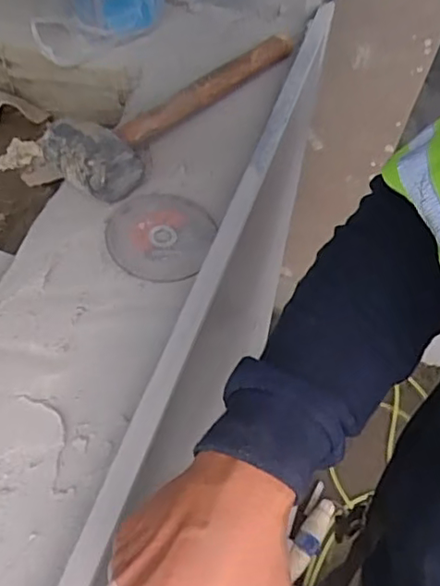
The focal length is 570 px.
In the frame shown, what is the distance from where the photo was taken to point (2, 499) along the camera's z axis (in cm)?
40.3

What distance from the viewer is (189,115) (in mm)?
620

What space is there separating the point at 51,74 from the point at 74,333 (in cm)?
44.6

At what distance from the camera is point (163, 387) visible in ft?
1.37

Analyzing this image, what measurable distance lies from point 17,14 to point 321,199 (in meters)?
0.65

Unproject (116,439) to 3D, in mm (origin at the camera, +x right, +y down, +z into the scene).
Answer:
(-78, 110, 431)

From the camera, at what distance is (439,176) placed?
1.066 ft

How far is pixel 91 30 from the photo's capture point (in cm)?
70.0

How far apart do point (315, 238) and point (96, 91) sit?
621mm

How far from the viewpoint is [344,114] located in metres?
1.05

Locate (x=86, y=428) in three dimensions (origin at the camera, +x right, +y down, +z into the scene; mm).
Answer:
(-102, 103, 435)

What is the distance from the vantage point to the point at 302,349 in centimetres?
31.6

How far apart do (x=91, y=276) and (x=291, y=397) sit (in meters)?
0.28

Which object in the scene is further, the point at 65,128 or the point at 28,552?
the point at 65,128

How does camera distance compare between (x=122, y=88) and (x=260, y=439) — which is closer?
(x=260, y=439)

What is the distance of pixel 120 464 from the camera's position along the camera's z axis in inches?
15.21

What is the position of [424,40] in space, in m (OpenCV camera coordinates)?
(0.327, -0.405, 0.928)

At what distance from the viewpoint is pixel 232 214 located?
1.717 feet

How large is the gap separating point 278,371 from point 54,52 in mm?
597

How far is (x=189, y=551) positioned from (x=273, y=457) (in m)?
0.06

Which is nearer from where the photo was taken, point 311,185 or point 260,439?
point 260,439

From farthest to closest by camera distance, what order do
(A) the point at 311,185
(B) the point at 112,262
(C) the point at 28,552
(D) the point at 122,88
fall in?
1. (A) the point at 311,185
2. (D) the point at 122,88
3. (B) the point at 112,262
4. (C) the point at 28,552

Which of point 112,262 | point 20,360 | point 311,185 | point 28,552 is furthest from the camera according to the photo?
point 311,185
